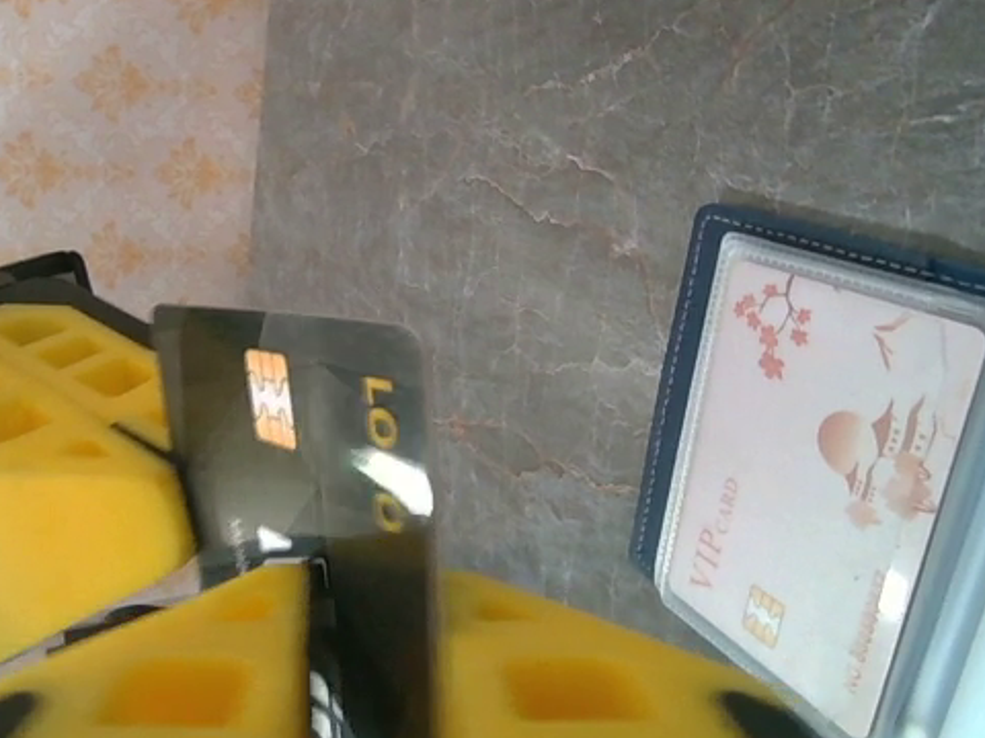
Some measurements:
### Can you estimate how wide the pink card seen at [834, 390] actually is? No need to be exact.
Around 2 inches.

